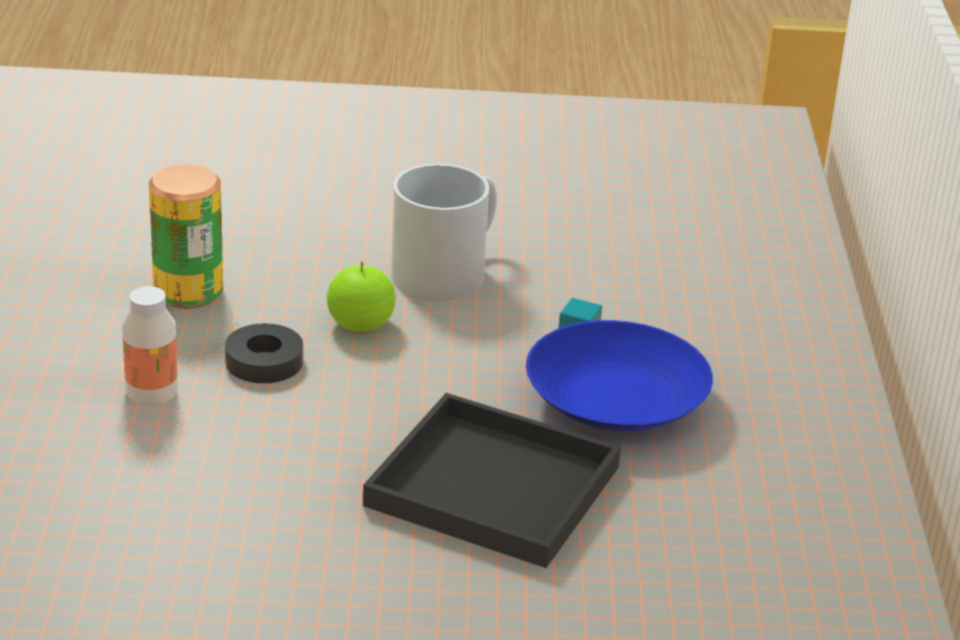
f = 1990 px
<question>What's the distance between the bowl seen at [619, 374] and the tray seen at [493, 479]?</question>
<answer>They're about 0.20 m apart.</answer>
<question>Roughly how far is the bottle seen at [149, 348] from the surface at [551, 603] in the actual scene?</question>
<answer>Looks like 0.42 m.</answer>
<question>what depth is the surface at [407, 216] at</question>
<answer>The camera is 1.87 m from the surface at [407, 216].</answer>
